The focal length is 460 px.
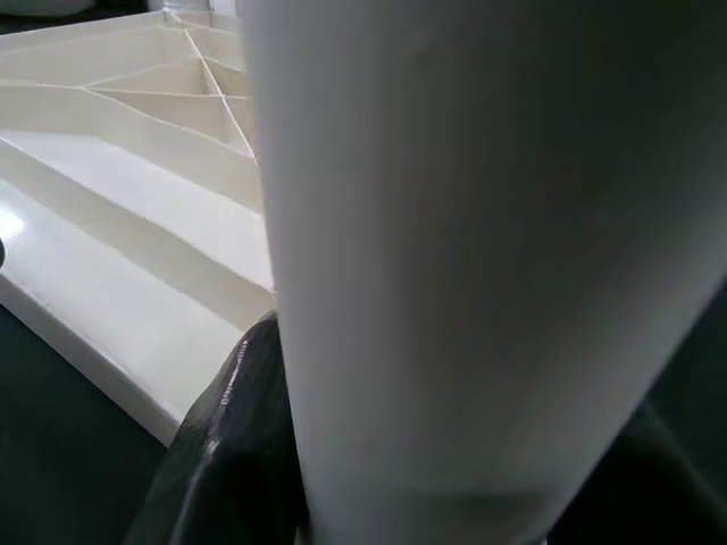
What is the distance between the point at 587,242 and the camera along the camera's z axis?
0.047 metres

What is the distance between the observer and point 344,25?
4.4cm

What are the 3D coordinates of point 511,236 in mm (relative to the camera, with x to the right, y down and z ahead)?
(15, -3, 47)

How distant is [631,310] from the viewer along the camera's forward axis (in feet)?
0.174

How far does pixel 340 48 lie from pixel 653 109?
0.030 meters

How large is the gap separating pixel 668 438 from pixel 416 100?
53mm

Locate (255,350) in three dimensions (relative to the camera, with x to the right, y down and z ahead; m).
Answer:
(-0.015, 0.011, 0.065)

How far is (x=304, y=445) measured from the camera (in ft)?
0.191

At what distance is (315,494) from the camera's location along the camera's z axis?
0.060 metres

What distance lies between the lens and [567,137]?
42mm

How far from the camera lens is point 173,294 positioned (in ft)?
0.617

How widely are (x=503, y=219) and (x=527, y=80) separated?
13 mm

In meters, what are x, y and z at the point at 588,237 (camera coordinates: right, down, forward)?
(0.023, -0.003, 0.046)

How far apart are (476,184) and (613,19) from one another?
0.017 m

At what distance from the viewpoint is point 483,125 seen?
4.3cm

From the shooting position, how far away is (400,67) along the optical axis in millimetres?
44
